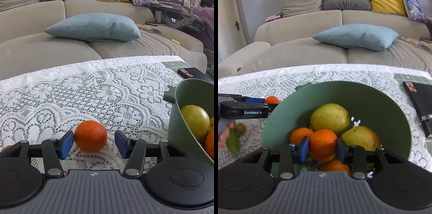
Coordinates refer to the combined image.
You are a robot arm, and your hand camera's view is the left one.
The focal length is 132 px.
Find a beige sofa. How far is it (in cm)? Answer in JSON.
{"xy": [40, 42], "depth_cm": 54.1}
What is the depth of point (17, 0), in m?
0.696
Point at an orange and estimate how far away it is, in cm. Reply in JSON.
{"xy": [91, 136], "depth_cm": 15.3}
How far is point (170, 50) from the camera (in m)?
0.614
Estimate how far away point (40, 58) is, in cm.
43.1
